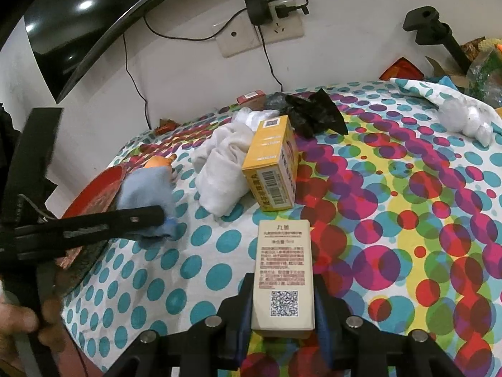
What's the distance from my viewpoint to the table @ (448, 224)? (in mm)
137 mm
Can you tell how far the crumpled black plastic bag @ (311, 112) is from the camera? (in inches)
9.6 in
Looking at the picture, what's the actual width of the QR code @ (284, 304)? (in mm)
13 mm
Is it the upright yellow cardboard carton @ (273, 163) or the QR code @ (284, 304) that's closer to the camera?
the QR code
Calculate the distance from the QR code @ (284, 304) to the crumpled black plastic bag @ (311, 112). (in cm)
22.5 cm
